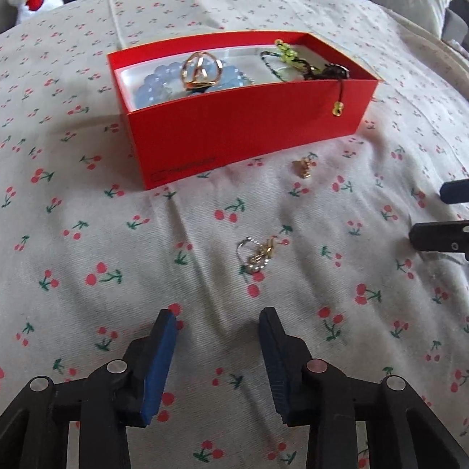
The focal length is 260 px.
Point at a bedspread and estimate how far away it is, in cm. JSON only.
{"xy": [56, 262], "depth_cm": 12.5}
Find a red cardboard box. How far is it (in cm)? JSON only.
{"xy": [194, 134], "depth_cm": 13.5}
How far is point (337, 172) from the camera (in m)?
0.169
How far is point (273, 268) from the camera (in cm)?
13.7
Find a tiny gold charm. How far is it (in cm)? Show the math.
Position in the image: (255, 262)
Edges: (236, 254), (271, 257)
Size in the image = sqrt((271 - 236)**2 + (257 - 254)**2) = 35 px
Physical size ~ 1.9 cm
Distance from the camera = focal length * physical size / size in the image = 260 * 1.9 / 35 = 14.1 cm
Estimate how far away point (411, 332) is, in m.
0.115
